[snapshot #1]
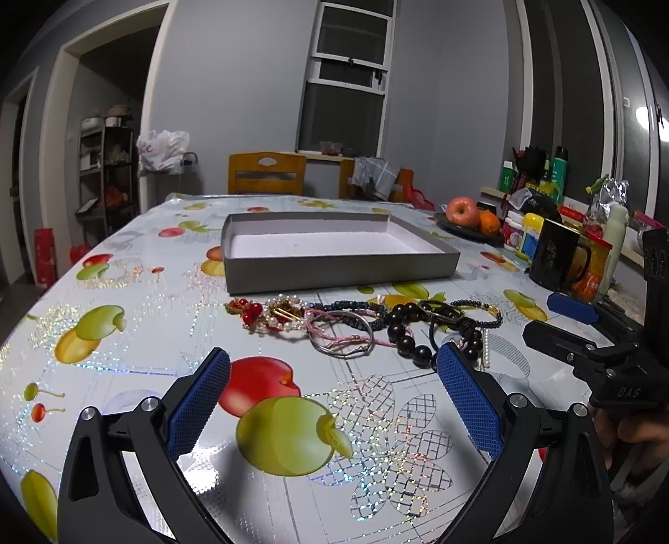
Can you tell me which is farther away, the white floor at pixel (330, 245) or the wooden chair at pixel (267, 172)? the wooden chair
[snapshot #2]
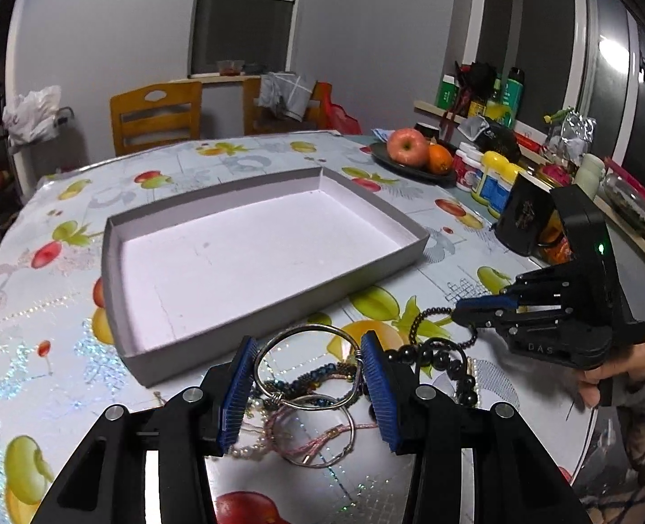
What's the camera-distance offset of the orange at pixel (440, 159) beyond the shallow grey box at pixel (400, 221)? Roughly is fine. 214 millimeters
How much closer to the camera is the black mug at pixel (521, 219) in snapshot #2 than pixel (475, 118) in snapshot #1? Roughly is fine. 726 millimeters
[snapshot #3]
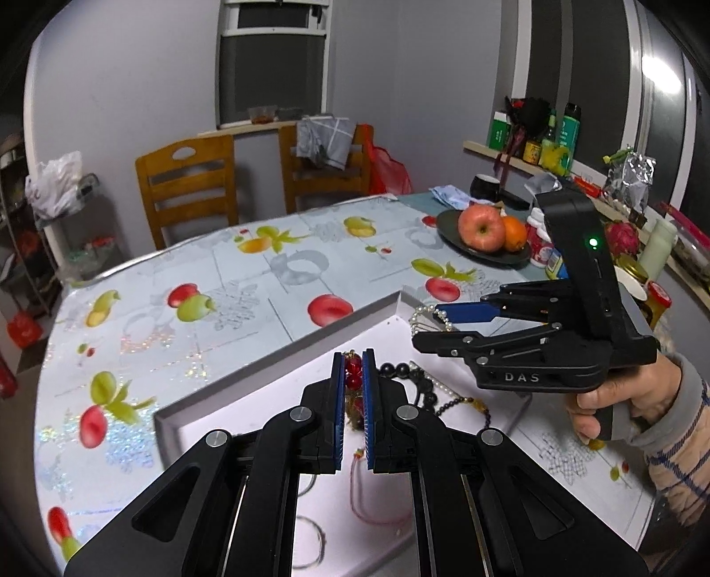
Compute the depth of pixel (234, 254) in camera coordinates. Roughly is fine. 424 millimeters
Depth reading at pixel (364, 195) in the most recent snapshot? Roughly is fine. 1229 millimeters
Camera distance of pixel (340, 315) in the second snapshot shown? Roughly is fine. 225 millimeters
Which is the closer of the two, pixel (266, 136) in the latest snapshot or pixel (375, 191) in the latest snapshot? pixel (266, 136) in the latest snapshot
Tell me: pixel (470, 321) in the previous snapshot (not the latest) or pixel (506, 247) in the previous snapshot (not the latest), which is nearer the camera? pixel (470, 321) in the previous snapshot (not the latest)
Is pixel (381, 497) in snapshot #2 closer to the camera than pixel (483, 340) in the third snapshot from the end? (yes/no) yes
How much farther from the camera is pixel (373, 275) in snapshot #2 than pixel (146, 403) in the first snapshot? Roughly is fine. 182 millimeters
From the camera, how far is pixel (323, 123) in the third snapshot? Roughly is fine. 994 millimeters
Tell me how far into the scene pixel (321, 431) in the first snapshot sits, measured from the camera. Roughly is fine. 122 millimeters
